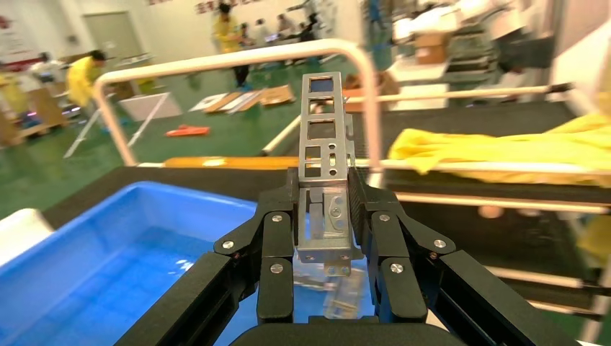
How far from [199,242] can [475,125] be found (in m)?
1.045

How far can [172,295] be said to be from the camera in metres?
0.088

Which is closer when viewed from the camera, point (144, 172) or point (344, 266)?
point (344, 266)

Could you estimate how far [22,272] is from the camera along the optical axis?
12.58 inches

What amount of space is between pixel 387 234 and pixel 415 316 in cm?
3.4

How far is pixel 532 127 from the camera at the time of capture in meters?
1.003

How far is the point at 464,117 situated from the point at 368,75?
0.735 meters

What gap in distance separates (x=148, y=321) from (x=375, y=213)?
83 mm

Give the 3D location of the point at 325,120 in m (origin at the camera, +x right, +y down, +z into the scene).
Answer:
(0.012, -0.036, 0.199)

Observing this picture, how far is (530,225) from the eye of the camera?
3.854ft

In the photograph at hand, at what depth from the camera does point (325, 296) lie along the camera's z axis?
337mm

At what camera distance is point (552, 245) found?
42.77 inches

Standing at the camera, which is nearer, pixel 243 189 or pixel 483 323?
pixel 483 323

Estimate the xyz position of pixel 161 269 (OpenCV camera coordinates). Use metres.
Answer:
(-0.177, 0.113, 0.381)

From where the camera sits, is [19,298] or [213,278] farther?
[19,298]

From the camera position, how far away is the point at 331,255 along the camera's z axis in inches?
6.03

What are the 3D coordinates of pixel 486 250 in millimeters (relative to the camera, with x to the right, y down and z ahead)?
(625, 256, 1079)

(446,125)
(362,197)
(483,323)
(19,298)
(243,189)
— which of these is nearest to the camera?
(483,323)

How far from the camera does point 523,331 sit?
0.247 ft

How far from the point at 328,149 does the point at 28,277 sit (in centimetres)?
35.6

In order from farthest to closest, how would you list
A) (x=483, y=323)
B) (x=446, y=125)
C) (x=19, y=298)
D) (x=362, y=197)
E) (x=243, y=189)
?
1. (x=446, y=125)
2. (x=243, y=189)
3. (x=19, y=298)
4. (x=362, y=197)
5. (x=483, y=323)

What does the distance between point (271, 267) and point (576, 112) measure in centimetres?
133.0

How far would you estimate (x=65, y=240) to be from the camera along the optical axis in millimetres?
354
